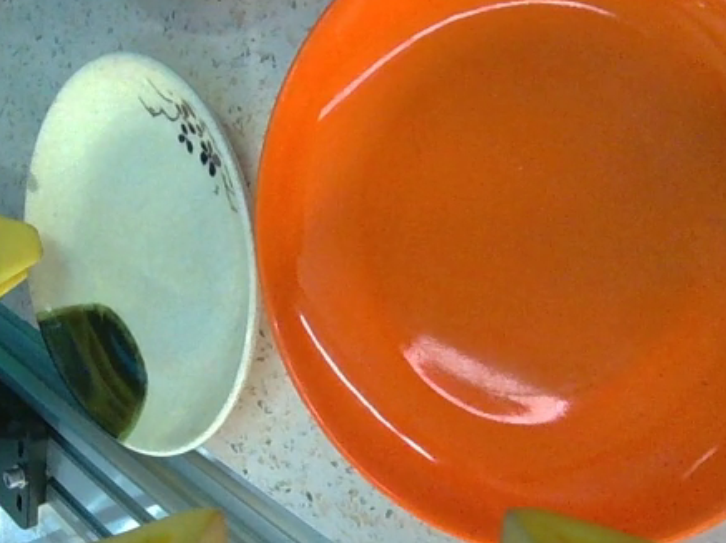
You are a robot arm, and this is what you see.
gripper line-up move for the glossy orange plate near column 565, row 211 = Right 0.048 m; up 0.023 m.
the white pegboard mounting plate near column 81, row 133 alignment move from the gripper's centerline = White pegboard mounting plate not visible.
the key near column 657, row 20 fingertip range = Not in view.
